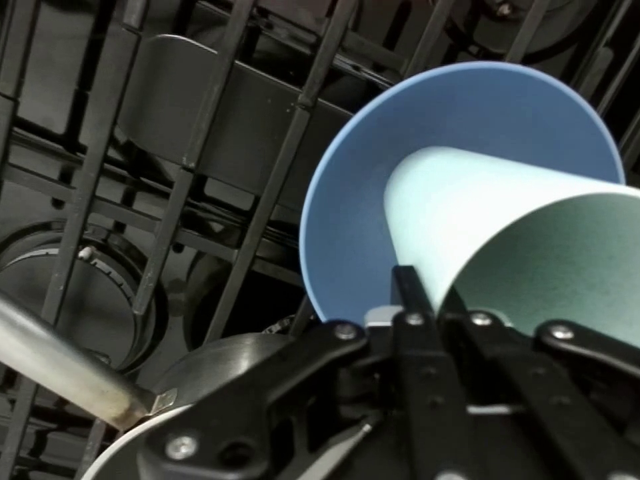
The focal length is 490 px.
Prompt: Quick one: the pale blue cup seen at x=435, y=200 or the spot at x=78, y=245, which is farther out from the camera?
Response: The spot at x=78, y=245 is farther.

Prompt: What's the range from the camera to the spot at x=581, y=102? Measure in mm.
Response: That's 229 millimetres.

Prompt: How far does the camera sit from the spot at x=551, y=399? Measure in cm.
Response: The camera is 8.8 centimetres from the spot at x=551, y=399.

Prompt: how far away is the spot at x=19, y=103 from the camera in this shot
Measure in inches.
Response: It's about 10.9 inches away.

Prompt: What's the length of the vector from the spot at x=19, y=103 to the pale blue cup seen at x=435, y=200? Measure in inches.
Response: That's roughly 9.4 inches.

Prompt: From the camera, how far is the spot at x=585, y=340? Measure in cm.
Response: It's about 11.5 centimetres away.

